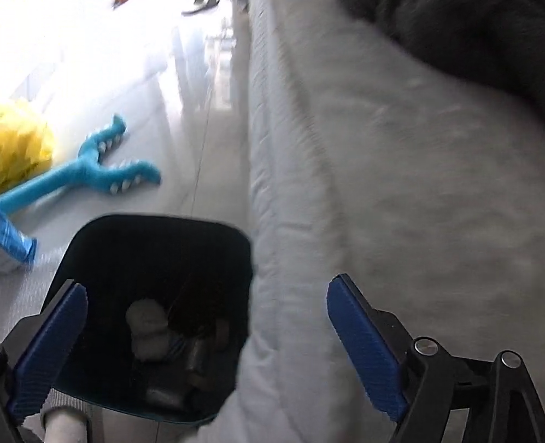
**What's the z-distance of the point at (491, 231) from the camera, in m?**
~0.179 metres

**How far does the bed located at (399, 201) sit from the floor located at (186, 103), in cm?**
~89.6 centimetres

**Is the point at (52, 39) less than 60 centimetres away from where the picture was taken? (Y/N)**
N

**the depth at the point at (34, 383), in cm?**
~6.1 centimetres

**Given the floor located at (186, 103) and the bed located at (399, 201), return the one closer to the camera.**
the bed

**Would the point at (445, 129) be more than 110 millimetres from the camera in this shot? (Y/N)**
Y

